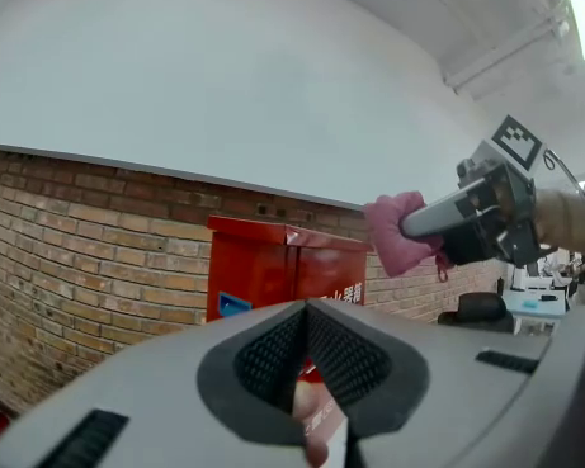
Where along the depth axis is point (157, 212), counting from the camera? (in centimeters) About 60.0 centimetres.
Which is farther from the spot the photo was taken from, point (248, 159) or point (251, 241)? Point (248, 159) is further.
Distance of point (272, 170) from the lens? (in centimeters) It's roughly 58.6 centimetres from the lens.
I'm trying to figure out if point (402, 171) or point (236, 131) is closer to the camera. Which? Point (236, 131).
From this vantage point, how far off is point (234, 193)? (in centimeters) 68.6 centimetres.
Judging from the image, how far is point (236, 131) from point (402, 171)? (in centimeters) Looks like 74.3 centimetres.
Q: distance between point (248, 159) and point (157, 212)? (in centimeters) Estimated: 37.3 centimetres.
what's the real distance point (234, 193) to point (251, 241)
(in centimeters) ~47.4 centimetres
